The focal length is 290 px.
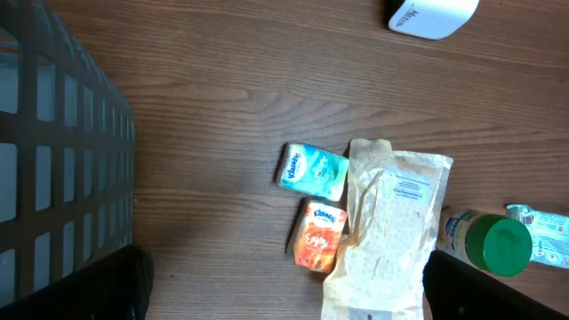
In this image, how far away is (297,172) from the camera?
32.4 centimetres

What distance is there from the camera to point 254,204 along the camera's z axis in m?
0.343

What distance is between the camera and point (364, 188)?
1.102 ft

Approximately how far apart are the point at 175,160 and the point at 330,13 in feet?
0.857

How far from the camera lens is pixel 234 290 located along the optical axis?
340mm

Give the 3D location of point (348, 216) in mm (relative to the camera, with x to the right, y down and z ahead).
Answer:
(74, 66, 341)

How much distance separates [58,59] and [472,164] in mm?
462

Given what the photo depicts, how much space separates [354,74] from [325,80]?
0.040 metres

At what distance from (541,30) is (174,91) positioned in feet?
1.752

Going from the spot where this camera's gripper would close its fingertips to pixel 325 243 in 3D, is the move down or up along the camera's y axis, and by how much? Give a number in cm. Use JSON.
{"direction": "down", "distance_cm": 6.2}

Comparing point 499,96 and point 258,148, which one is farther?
point 499,96

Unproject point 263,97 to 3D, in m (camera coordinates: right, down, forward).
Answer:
(-0.027, -0.076, 0.345)

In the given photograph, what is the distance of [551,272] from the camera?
43.5cm

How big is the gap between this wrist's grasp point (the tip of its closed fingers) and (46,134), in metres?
0.113

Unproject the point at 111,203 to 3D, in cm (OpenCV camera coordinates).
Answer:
(-13.3, 3.2, 21.7)

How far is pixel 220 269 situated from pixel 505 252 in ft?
1.053

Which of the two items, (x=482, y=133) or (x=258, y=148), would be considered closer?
(x=258, y=148)

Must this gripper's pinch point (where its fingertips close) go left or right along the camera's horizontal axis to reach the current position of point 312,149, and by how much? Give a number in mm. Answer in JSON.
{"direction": "right", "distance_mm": 31}

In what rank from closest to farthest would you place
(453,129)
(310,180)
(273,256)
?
(310,180) < (273,256) < (453,129)

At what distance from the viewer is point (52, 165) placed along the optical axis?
0.410ft

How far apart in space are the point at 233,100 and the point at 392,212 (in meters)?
0.228

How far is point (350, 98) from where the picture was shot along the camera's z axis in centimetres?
36.8

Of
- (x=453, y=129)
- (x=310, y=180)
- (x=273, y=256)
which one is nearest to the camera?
(x=310, y=180)

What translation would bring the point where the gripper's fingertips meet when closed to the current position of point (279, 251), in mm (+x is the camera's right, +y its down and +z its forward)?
(-7, 76, 255)

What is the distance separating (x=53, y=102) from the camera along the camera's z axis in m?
0.126

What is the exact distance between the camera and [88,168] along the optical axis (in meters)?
0.169

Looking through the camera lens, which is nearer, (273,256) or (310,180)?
(310,180)
